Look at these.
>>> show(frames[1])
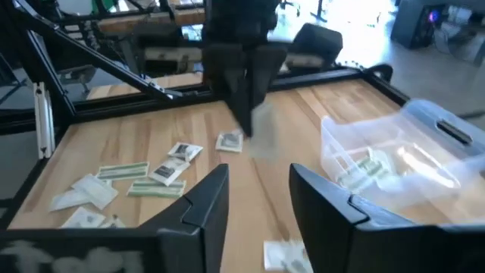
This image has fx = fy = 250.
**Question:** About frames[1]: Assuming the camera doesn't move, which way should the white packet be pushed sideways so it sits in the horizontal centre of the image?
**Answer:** Right

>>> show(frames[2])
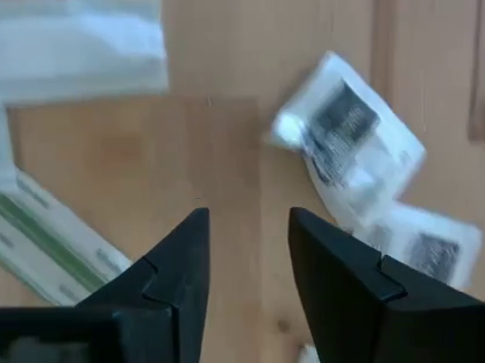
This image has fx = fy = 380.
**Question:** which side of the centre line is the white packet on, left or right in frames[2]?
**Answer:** Right

